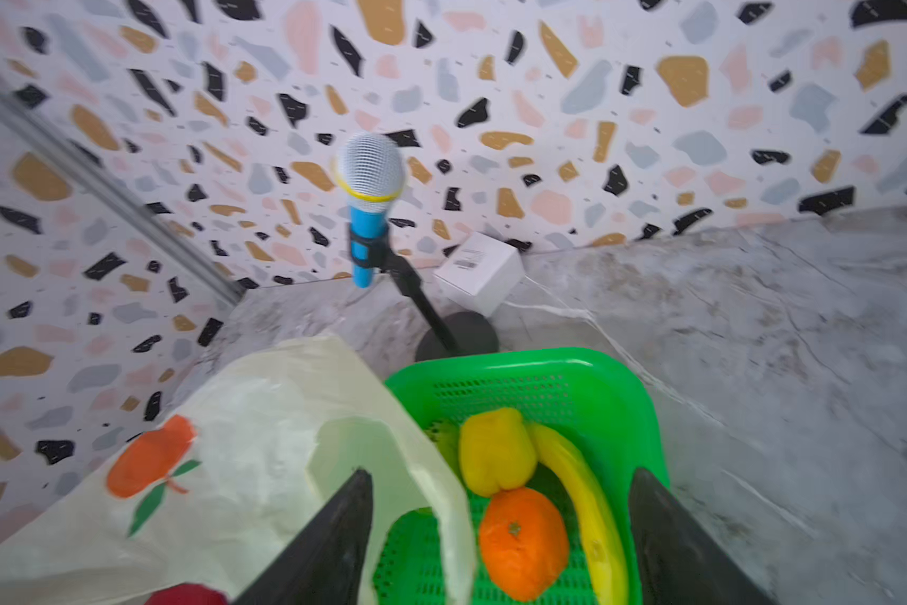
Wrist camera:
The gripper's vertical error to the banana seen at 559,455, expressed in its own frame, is 18.5 centimeters down.
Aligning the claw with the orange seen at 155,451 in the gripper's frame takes 23.2 centimeters to the left and 11.6 centimeters down.
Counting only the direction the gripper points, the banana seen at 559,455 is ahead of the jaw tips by 15.8 centimeters.
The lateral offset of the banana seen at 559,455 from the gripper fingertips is 5.5 centimeters to the right.
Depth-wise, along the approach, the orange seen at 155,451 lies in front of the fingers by 10.9 centimeters.
